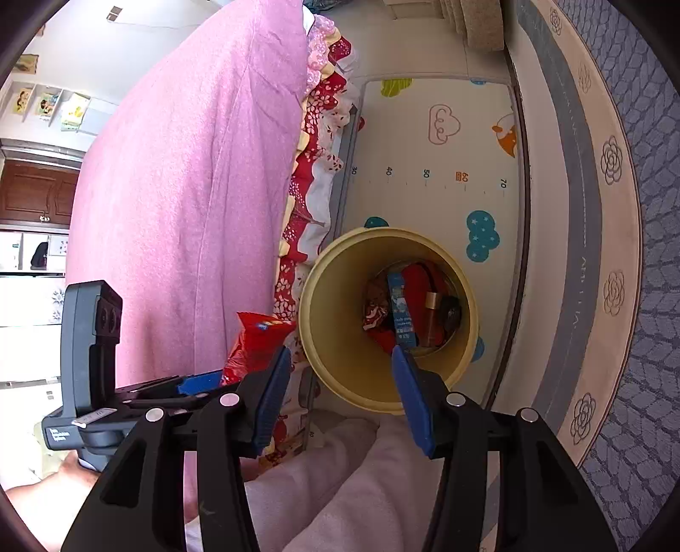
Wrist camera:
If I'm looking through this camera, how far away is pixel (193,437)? about 62 mm
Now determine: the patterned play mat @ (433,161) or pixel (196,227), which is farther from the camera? the patterned play mat @ (433,161)
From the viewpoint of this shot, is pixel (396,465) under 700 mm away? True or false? true
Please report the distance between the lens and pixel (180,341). about 290 mm
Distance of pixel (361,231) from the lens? about 391 mm
